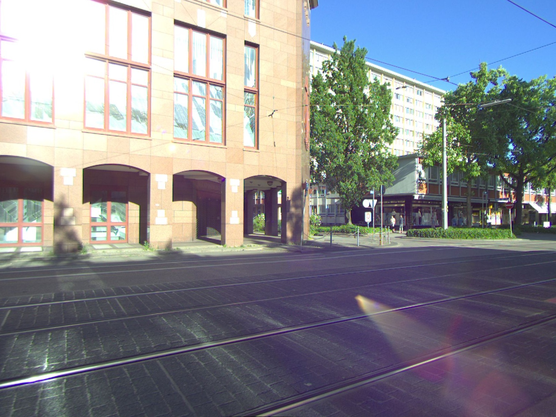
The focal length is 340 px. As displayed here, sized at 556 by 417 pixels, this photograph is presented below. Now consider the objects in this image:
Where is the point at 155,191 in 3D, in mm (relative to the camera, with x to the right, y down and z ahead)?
(-5553, -730, 15240)

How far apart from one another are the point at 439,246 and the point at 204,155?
1213 cm

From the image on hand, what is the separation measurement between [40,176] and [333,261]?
14.2 metres

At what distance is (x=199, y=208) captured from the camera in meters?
26.3

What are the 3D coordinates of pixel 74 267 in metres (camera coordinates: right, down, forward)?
(-5.50, 1.53, 9.00)

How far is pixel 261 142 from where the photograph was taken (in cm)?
1831

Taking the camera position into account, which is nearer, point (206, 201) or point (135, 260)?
point (135, 260)

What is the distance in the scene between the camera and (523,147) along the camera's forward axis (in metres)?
36.1

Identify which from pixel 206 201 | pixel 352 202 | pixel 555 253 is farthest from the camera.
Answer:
pixel 352 202

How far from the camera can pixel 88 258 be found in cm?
1147

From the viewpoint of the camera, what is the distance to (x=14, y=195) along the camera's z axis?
49.0ft

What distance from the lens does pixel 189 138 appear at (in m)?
16.1

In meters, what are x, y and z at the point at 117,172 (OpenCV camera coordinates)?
(-8.18, -1.74, 17.15)

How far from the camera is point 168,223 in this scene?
51.1 ft

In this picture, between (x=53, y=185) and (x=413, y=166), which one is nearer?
(x=53, y=185)

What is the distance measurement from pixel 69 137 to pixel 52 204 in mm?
2678

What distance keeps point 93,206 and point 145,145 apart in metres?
4.68

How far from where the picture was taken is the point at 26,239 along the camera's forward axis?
1474 centimetres

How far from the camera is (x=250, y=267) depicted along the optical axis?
9310 millimetres

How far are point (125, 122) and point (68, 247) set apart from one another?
561cm

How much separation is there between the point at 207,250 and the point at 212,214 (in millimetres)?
9948

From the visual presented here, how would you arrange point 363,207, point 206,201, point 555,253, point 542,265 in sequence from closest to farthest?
point 542,265
point 555,253
point 206,201
point 363,207

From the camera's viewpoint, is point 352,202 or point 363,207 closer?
point 363,207
